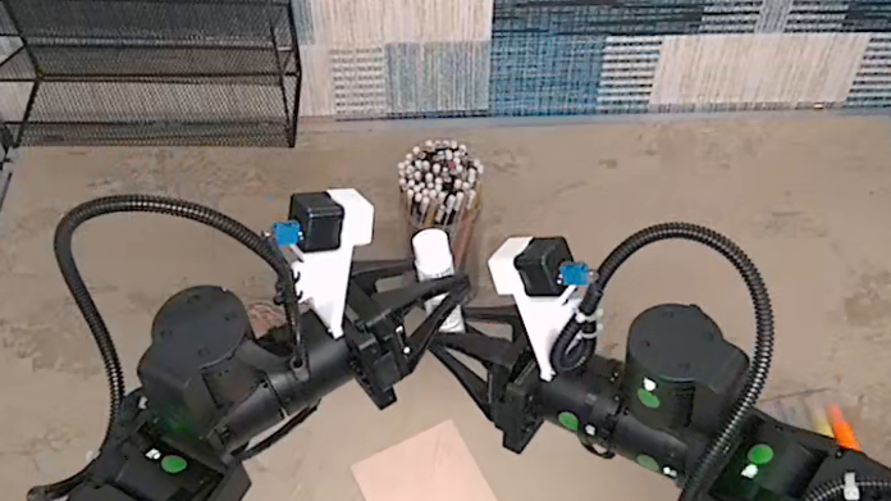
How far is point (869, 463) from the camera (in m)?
0.563
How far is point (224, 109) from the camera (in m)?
1.235
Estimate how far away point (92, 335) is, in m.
0.641
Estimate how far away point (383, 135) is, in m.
1.243
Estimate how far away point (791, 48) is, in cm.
119.3
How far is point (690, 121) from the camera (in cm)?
124.7
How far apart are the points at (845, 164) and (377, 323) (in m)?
0.781
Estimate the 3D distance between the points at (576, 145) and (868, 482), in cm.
70.7
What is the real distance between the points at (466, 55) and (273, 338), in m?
0.639
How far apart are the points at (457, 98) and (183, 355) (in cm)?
73.3
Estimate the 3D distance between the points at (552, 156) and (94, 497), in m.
0.756
